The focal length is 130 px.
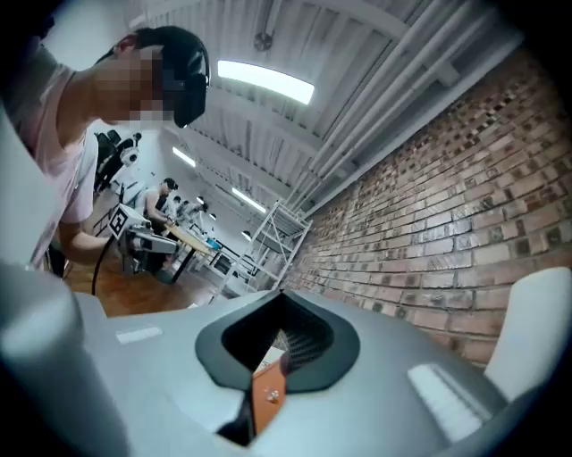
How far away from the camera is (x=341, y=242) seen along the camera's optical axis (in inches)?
37.93

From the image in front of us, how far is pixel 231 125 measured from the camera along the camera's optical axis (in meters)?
2.560

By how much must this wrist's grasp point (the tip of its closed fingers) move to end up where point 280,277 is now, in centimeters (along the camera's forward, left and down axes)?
(146.5, 7.1, 56.5)

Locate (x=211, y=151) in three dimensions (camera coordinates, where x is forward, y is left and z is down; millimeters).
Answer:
(3141, 2063, -2060)

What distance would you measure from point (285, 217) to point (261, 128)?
1.908 m

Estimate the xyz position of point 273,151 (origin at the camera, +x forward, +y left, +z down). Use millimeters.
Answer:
(2721, 278, -1643)

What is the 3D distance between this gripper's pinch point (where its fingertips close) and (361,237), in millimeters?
816

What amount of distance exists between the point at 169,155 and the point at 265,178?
13.910ft

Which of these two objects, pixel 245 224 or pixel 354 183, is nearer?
pixel 354 183

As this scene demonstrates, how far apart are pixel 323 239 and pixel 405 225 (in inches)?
33.36

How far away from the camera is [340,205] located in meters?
1.440

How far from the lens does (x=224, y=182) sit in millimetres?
4112

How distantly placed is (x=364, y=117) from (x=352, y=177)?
2.508 feet

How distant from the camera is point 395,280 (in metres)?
0.410

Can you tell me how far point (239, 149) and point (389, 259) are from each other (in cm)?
379.7

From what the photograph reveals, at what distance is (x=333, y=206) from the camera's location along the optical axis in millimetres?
1652

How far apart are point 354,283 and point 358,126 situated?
1.500 metres

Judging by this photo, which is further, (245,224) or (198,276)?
(245,224)

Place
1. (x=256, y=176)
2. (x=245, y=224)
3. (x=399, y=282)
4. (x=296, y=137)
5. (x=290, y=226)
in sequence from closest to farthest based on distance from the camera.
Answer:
(x=399, y=282) → (x=296, y=137) → (x=290, y=226) → (x=256, y=176) → (x=245, y=224)

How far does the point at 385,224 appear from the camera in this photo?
0.636 metres

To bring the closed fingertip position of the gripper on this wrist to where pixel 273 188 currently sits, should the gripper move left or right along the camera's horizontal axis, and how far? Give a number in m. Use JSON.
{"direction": "left", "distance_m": 0.341}

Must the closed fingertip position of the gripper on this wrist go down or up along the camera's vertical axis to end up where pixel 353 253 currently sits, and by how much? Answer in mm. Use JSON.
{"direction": "down", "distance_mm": 113}

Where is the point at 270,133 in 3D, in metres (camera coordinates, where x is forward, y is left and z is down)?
(2.362, 0.323, -1.848)

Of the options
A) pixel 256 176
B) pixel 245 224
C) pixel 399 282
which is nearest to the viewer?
pixel 399 282

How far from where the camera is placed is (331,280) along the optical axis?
0.785 metres

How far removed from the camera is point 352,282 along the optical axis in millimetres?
615

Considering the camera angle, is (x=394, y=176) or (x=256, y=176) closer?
(x=394, y=176)
